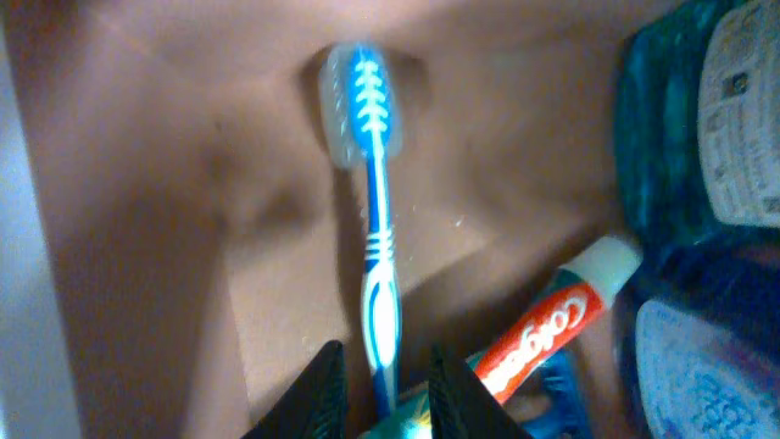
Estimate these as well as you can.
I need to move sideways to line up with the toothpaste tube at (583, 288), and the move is 7 centimeters to the right.
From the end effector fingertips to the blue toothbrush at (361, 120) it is 7 centimeters.
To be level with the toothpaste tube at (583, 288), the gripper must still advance 4 centimeters.
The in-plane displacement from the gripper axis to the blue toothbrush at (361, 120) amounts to 1 centimeter to the left and 5 centimeters up.
